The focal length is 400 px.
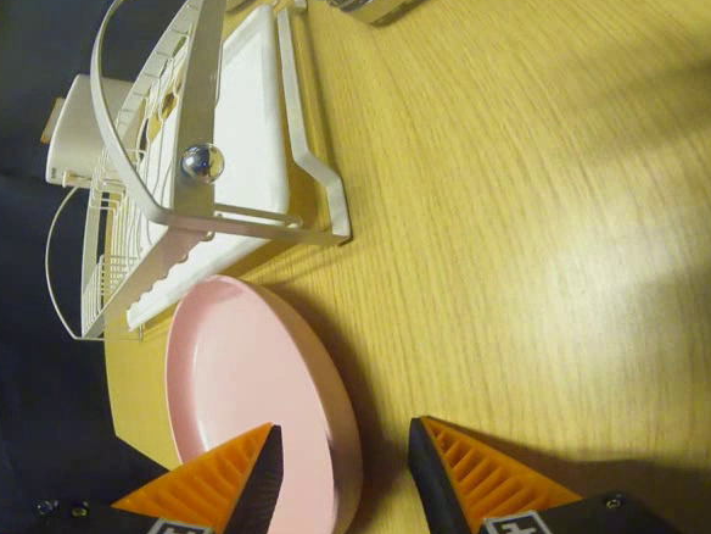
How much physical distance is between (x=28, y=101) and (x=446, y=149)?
0.983m

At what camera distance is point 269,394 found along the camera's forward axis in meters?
0.210

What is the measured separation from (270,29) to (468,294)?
0.254 m

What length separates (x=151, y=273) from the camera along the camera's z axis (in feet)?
0.559

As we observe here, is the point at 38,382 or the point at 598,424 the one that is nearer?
the point at 598,424

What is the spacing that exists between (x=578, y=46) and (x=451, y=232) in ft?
0.329

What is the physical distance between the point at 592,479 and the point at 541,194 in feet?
0.366

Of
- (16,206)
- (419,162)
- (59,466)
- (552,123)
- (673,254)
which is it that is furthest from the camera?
(16,206)

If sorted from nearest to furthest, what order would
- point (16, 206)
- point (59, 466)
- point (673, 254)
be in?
1. point (673, 254)
2. point (59, 466)
3. point (16, 206)

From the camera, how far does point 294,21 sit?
26.8 cm

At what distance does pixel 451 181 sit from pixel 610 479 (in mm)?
139

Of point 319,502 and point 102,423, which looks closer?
point 319,502

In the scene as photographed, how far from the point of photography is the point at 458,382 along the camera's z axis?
0.140m

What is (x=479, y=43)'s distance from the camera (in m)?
0.143

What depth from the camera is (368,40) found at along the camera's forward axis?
19.8 centimetres

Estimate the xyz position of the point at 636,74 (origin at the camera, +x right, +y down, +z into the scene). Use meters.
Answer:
(0.096, -0.075, 0.095)

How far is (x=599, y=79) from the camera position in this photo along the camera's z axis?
10.6 cm

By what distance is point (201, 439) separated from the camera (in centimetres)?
26.7

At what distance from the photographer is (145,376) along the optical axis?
41.7 centimetres

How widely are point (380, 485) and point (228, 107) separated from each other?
1.059 ft

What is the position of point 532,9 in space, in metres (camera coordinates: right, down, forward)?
(0.076, -0.124, 0.121)

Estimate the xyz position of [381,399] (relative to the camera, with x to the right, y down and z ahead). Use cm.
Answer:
(1.2, 6.6, 16.6)

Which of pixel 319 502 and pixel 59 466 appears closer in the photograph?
pixel 319 502
